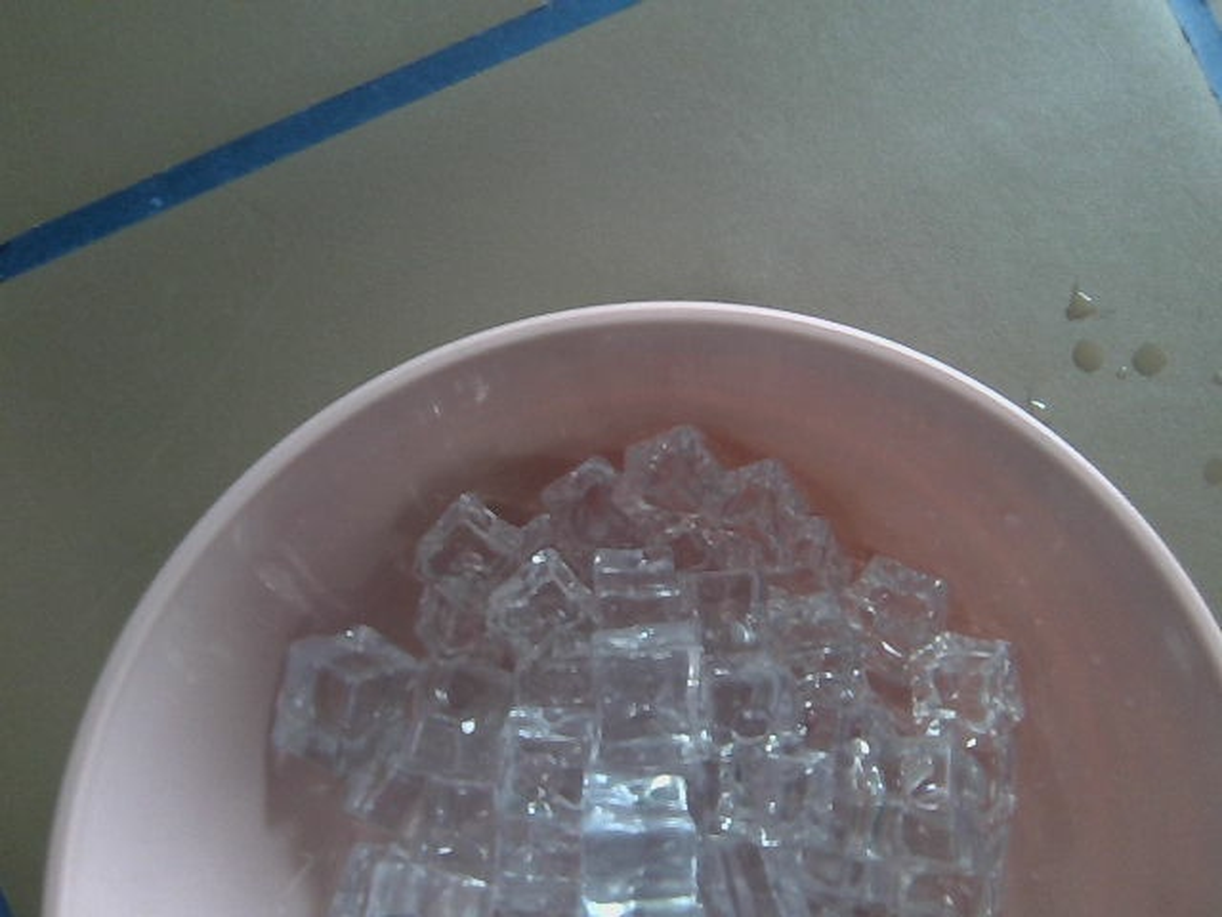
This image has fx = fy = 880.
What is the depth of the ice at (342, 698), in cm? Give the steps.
Physical span ≈ 3.1 cm
Endpoints: (325, 767), (361, 627)
Apparent span = √((361 - 325)² + (767 - 627)²) = 145 px
Distance = focal length · physical span / apparent span = 880 · 3.1 / 145 = 18.8 cm
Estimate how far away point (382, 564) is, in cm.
20.1
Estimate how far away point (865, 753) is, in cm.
19.6
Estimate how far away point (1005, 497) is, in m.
0.165
